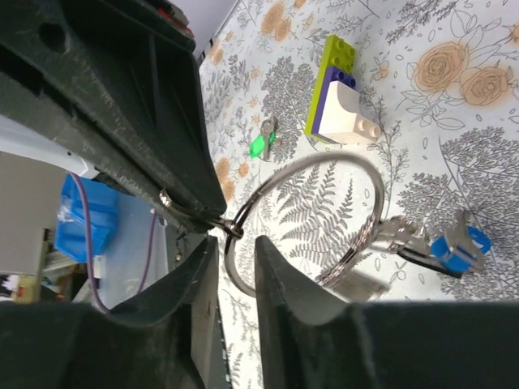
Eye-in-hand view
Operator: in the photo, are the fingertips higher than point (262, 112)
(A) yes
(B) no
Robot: B
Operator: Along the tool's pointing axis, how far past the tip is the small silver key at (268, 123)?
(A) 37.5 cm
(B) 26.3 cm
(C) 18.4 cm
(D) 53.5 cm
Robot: B
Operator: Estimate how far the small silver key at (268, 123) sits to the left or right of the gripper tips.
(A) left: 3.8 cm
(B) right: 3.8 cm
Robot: B
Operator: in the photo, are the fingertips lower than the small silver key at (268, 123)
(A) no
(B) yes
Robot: B
